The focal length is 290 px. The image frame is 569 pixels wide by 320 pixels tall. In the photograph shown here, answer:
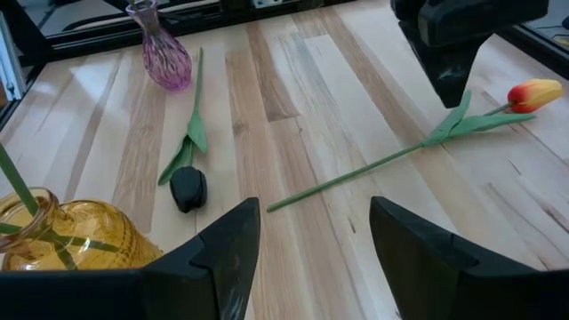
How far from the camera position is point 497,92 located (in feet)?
1.119

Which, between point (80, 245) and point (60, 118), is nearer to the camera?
point (80, 245)

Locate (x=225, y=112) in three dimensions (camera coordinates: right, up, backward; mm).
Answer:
(-81, 64, -371)

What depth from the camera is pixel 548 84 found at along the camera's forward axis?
0.296 meters

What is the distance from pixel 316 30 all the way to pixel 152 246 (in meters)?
0.426

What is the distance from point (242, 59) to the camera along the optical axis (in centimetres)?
45.4

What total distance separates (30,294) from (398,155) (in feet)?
0.972

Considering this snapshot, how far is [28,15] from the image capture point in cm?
47.5

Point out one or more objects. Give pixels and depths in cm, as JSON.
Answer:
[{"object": "yellow-orange flower", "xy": [382, 160], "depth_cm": 29.0}, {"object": "black flower", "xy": [186, 186], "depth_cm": 26.4}]

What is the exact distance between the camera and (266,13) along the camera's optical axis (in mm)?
539

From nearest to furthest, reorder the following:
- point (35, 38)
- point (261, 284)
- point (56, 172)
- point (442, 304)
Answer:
point (442, 304)
point (261, 284)
point (56, 172)
point (35, 38)

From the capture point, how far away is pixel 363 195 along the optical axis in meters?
0.270

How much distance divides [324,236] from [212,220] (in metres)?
0.106

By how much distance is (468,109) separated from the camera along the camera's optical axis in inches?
12.86

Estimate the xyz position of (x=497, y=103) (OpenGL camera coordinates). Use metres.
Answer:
(0.240, 0.068, -0.328)

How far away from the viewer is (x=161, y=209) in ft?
0.933

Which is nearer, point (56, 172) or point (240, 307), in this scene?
point (240, 307)

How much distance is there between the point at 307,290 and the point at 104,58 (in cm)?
53.2
